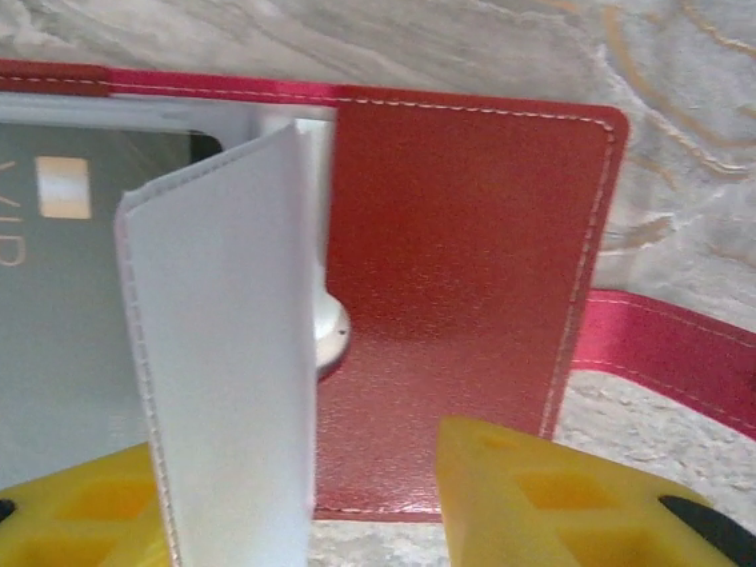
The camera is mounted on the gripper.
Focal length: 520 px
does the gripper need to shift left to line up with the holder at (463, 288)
no
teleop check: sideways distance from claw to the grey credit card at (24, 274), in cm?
left by 5.8 centimeters
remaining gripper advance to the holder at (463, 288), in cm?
3.0 centimeters
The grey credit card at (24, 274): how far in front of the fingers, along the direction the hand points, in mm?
15 millimeters
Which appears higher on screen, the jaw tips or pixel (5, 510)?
the jaw tips
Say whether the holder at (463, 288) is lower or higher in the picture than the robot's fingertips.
higher
